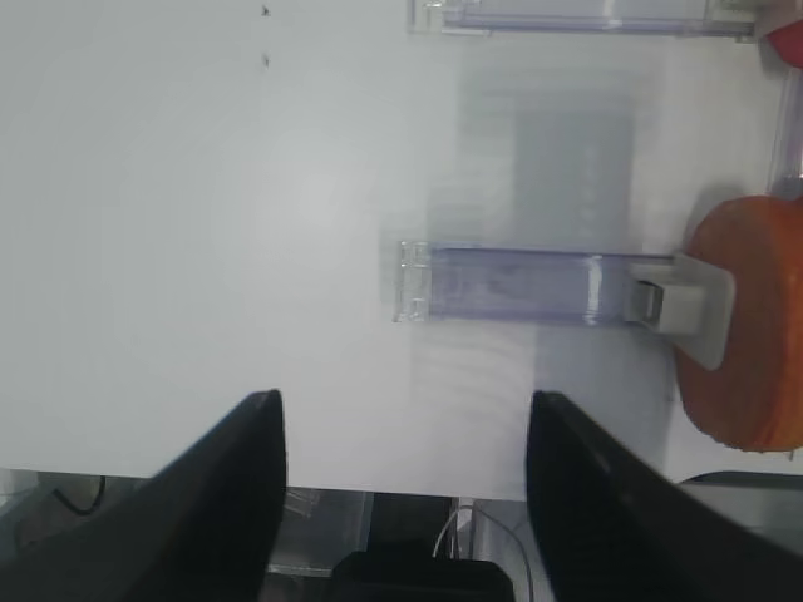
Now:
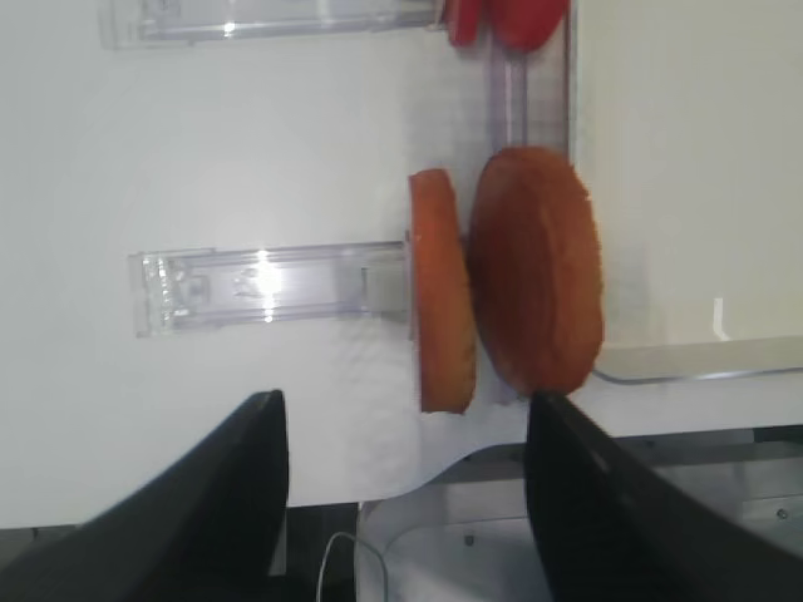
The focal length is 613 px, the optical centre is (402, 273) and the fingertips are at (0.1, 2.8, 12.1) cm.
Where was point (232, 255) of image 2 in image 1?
[496, 252]
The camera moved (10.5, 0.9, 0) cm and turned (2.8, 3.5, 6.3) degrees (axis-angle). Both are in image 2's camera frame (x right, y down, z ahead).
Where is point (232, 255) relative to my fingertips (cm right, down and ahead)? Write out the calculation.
Match in image 1: (496, 252)
Lens distortion: small
Corrected for the turn = (496, 252) rotated by (-2.8, -3.5, -6.3) degrees = (457, 274)
Parallax in x = 457 - 232 = 225 px
Pixels from centre = 457 - 402 = 55 px
Depth = (focal length * move right - pixels from centre * move ahead) / parallax = (613 * 10.5 - 55 * 0) / 225 = (6436.5 - 0) / 225 = 6436.5 / 225 = 28.6 cm
Right of the camera = (x - centre x) * depth / focal length = (232 - 402) * 28.6 / 613 = -7.9 cm
Down from the camera = (y - centre y) * depth / focal length = (255 - 273) * 28.6 / 613 = -0.8 cm
From the fingertips = (right, down, depth) - fingertips = (-7.9, -0.8, 28.6) - (0.1, 2.8, 12.1) = (-8.0, -3.6, 16.5) cm
Between the fingers? no
